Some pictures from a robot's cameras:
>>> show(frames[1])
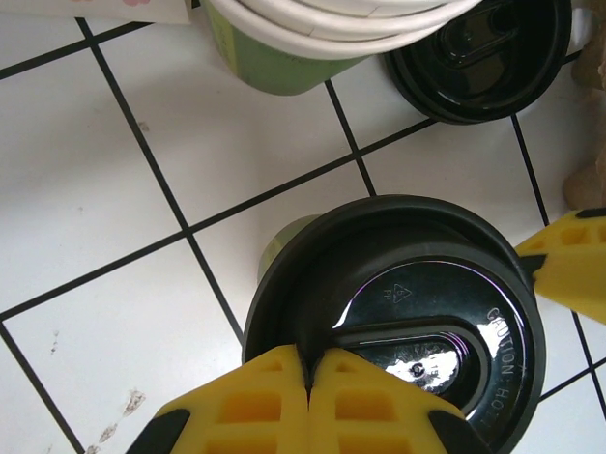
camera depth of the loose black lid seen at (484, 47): 19.8 cm
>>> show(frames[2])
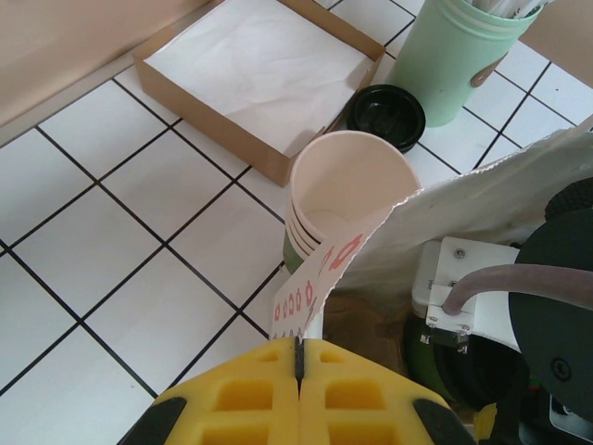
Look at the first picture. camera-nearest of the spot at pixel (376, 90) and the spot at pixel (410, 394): the spot at pixel (410, 394)
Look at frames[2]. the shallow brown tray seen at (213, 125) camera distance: 39.0 cm
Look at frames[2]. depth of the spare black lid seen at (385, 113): 44.5 cm
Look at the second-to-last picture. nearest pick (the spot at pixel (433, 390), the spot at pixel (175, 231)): the spot at pixel (433, 390)
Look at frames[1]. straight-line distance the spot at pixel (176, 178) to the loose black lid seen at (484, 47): 17.4 cm
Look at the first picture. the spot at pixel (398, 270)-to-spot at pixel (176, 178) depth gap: 10.2 cm
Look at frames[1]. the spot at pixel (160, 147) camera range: 19.0 cm
